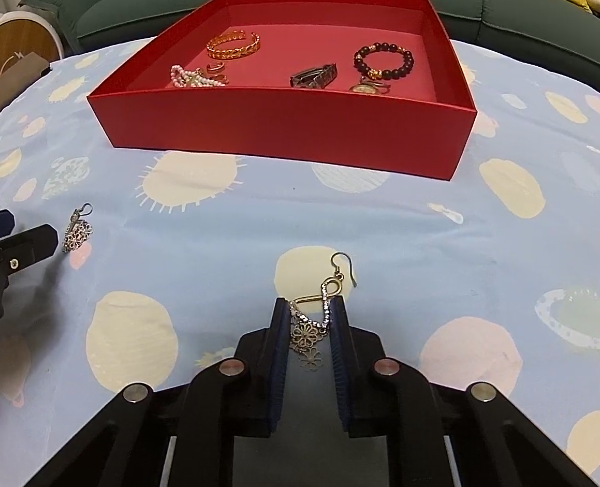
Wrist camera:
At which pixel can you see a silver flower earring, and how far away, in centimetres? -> x=311, y=330, 13 centimetres
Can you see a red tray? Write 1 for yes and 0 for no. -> 1
